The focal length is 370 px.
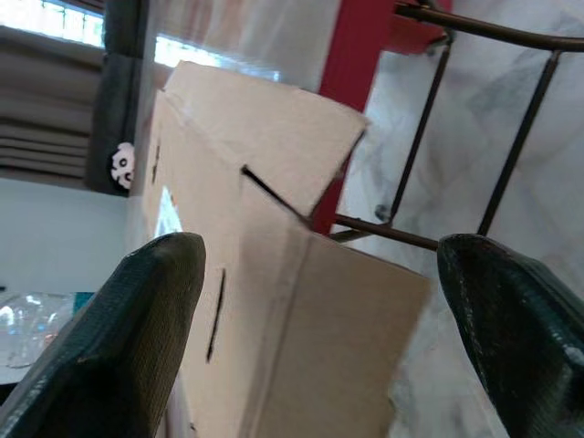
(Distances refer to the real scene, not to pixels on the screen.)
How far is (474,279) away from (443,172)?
2.864 feet

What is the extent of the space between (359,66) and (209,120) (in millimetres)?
82

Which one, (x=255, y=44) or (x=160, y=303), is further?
(x=255, y=44)

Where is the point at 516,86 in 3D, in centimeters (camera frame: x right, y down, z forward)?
(47.0, -27.6, 77.5)

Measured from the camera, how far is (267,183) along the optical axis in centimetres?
10.9

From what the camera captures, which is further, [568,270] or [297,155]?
[568,270]

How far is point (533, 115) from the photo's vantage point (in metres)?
0.637

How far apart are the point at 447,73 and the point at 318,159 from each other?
3.096 ft

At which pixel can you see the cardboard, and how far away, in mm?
[274,274], 98 mm

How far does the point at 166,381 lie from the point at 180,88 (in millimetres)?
217

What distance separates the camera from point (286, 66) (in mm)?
125

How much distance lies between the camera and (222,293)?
13.1 centimetres

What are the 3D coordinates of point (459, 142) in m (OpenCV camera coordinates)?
(0.386, -0.173, 0.859)

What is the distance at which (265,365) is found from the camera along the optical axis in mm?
102

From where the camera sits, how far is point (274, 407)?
0.102 m

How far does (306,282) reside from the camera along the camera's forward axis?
9.3 cm

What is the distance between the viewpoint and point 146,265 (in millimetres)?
72

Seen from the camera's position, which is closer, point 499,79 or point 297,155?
point 297,155
